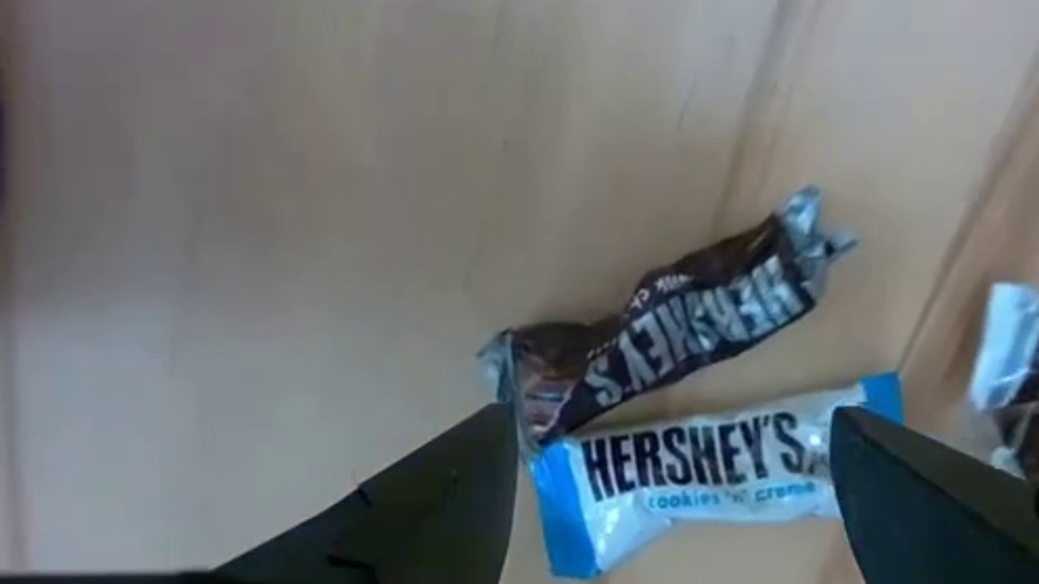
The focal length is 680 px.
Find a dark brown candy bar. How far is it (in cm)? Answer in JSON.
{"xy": [738, 289], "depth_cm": 13.7}
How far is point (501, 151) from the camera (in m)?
0.141
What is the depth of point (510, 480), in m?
0.100
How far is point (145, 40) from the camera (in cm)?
12.9
